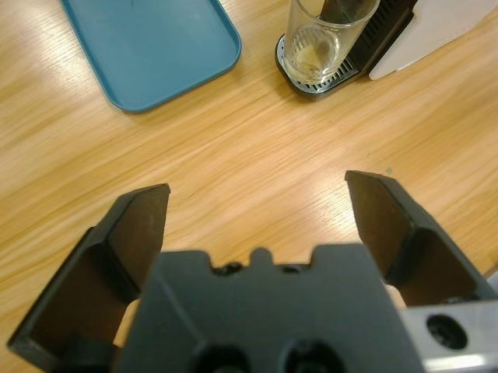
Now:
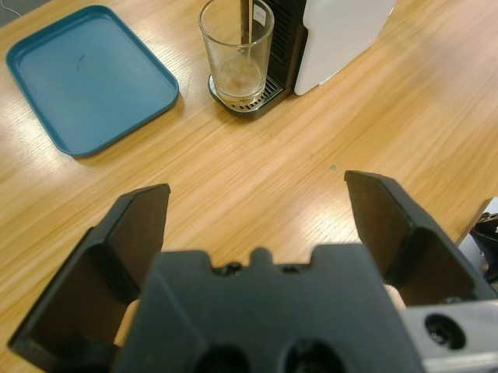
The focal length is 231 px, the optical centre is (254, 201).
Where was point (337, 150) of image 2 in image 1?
[397, 152]
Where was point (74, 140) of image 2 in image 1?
[125, 91]
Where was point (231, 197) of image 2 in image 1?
[277, 184]
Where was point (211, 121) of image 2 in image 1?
[269, 94]
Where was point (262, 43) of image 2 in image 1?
[357, 26]
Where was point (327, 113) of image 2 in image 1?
[398, 107]
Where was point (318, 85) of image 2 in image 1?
[396, 70]
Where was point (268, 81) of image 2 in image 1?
[344, 62]
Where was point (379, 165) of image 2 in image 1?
[437, 177]
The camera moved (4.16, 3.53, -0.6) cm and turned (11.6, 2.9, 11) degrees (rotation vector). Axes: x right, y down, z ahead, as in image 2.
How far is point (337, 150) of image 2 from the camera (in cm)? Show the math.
Same point in image 1: (397, 152)
Lens distortion: small
Corrected for the turn = (397, 152) rotated by (-11.6, -2.9, -11) degrees = (370, 176)
Disparity in x = 370 − 337 = 33 px
Pixels from centre = 370 − 254 = 116 px
Depth = (focal length × move right − pixels from centre × move ahead) / disparity = (231 × 4.16 − 116 × (-0.6)) / 33 = (960.96 − (-69.6)) / 33 = 1030.56 / 33 = 31.2 cm
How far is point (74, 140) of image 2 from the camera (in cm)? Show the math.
Same point in image 1: (125, 91)
Lens distortion: small
Corrected for the turn = (125, 91) rotated by (-11.6, -2.9, -11) degrees = (104, 167)
Disparity in x = 104 − 74 = 30 px
Pixels from centre = 104 − 254 = -150 px
Depth = (focal length × move right − pixels from centre × move ahead) / disparity = (231 × 4.16 − (-150) × (-0.6)) / 30 = (960.96 − 90) / 30 = 870.96 / 30 = 29.0 cm
